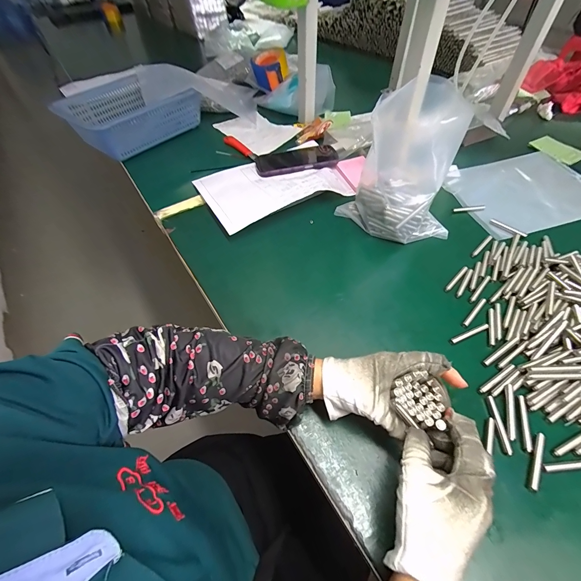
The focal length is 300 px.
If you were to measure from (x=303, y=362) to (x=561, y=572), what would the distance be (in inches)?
11.09

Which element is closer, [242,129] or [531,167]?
[531,167]

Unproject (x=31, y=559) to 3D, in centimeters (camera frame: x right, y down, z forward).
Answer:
(-12.0, 12.5, 14.2)

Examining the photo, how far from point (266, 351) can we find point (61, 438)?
0.177m

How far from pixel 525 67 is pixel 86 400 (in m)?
0.950

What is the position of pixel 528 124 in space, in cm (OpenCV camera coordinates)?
(60.4, -42.1, 77.3)

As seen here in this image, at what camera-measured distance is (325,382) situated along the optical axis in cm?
30.7

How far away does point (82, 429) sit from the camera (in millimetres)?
218

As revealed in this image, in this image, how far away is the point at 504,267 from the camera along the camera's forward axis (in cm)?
45.7

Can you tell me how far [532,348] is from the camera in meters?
0.376

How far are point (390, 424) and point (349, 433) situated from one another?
6.0 cm

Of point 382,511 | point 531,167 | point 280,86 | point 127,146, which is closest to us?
point 382,511

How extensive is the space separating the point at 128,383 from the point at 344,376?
19.7 cm

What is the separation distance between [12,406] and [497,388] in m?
0.441

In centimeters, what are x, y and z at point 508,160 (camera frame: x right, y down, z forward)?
(46.3, -27.5, 64.6)

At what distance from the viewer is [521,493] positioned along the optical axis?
29.2cm

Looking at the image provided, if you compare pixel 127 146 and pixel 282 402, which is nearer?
pixel 282 402

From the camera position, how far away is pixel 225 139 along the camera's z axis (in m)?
0.741

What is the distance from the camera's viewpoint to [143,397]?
0.869ft

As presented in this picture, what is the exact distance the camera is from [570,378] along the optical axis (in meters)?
0.342

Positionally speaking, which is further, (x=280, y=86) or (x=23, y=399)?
(x=280, y=86)

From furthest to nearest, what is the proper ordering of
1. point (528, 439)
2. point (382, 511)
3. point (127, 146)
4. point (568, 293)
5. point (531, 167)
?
point (127, 146)
point (531, 167)
point (568, 293)
point (528, 439)
point (382, 511)

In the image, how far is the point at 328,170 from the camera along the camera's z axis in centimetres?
63.7
